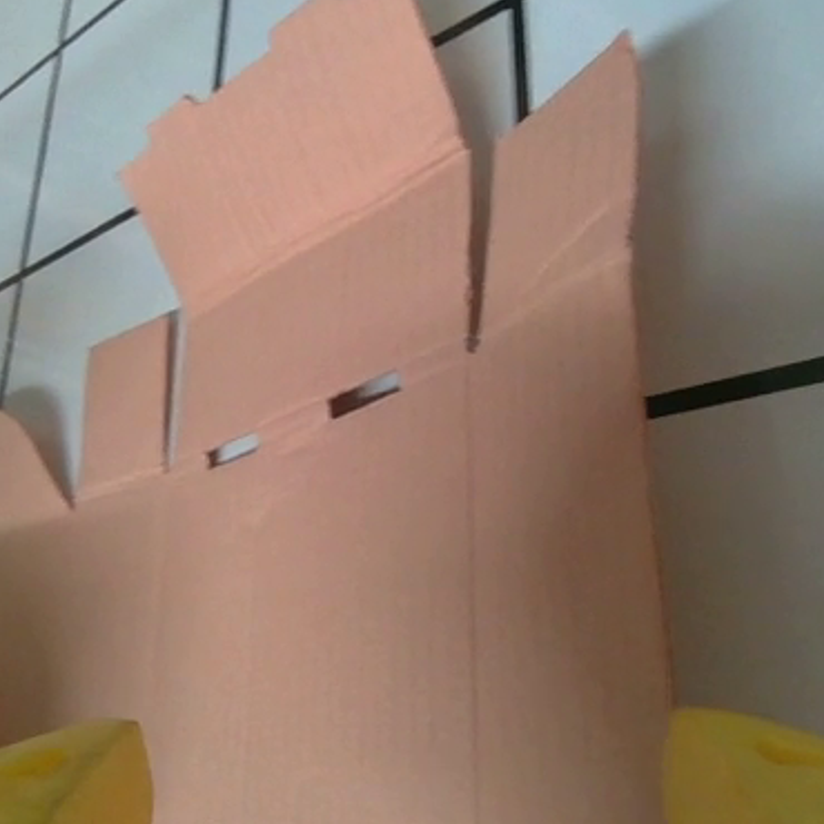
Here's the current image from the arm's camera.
Side offset from my fingertips to the paper box at pixel (339, 629), in centimeters? Roughly is fine. Just the number. Positive means right. -1
